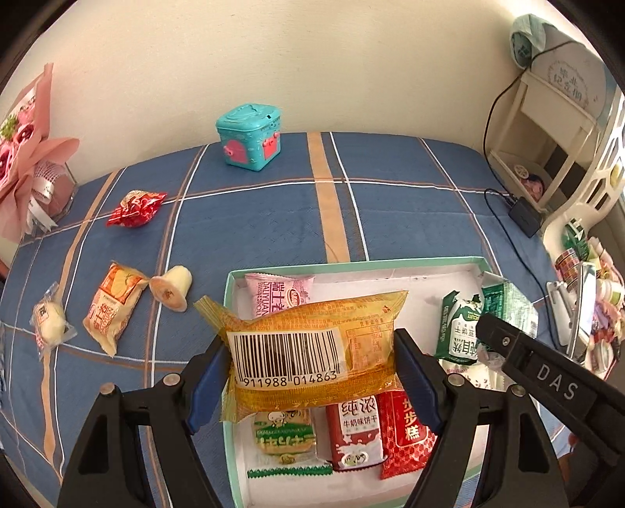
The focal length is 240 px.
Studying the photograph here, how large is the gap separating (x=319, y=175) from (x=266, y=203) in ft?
0.297

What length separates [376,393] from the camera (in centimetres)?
9.7

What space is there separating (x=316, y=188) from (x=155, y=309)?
0.819 ft

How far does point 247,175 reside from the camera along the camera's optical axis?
32.6cm

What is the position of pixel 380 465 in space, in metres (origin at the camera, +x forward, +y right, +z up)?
(0.150, 0.060, -0.172)

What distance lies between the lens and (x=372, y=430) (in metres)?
0.151

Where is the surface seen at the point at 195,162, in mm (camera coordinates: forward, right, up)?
(347, -199, 181)

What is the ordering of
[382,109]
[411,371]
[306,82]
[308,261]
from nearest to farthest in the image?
[411,371], [308,261], [306,82], [382,109]

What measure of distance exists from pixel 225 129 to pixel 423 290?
325mm

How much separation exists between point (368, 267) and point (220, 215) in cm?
19.0

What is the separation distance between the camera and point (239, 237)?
0.874 feet

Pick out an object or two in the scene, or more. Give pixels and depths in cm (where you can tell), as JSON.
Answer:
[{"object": "green-rimmed tray", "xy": [351, 265], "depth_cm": 22.5}, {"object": "pink bouquet", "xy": [27, 156]}, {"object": "yellow snack packet", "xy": [308, 352], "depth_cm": 9.1}, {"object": "red wrapped sweet", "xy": [134, 207], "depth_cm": 24.2}, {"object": "teal toy box", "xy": [250, 137], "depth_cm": 27.8}, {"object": "orange packet", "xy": [113, 307], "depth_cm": 18.6}]

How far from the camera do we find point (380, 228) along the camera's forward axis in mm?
279

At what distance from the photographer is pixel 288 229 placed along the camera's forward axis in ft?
0.895

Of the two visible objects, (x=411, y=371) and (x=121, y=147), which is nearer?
(x=411, y=371)

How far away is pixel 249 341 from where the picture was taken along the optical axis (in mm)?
90

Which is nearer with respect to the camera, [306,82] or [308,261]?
[308,261]

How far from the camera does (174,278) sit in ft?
0.675
